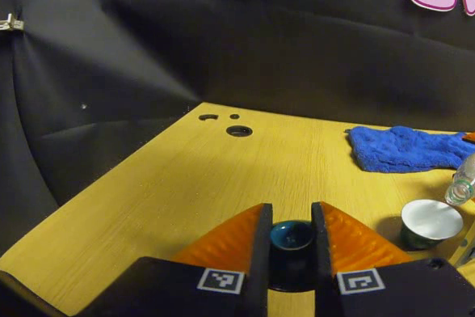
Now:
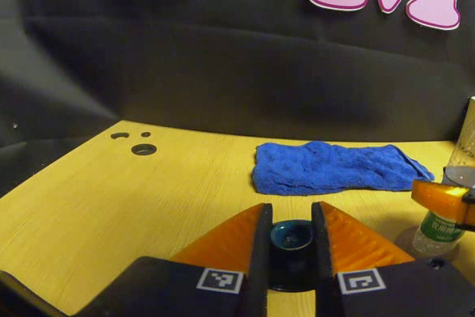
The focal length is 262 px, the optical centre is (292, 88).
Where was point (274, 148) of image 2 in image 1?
[366, 131]
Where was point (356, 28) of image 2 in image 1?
[444, 27]
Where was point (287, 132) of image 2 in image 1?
[370, 118]
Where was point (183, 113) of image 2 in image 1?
[278, 96]
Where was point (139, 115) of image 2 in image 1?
[223, 97]
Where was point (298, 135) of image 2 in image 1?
[380, 121]
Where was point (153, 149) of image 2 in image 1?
[248, 130]
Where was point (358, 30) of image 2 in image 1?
[445, 28]
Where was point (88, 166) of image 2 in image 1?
[185, 146]
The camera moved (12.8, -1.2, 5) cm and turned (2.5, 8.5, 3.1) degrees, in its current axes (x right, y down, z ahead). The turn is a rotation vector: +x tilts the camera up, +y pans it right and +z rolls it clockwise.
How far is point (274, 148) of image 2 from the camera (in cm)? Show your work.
In image 1: (366, 131)
Lens distortion: too large to triangulate
Estimated depth ≈ 52.9 cm
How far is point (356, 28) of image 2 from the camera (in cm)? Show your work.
In image 1: (444, 27)
Lens distortion: too large to triangulate
Estimated depth ≈ 50.7 cm
